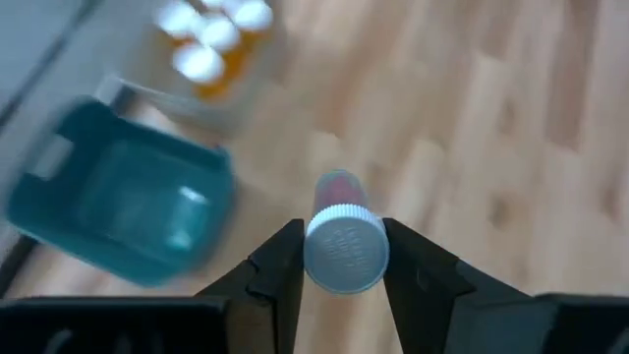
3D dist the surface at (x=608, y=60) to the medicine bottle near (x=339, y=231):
0.495 metres
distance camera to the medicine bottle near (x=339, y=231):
0.092 metres
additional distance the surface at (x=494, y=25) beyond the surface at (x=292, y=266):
0.343 metres
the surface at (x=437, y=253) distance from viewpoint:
0.079 metres
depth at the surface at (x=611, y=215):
0.334 metres
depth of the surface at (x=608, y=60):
0.392 metres
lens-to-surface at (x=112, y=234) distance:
0.362 metres
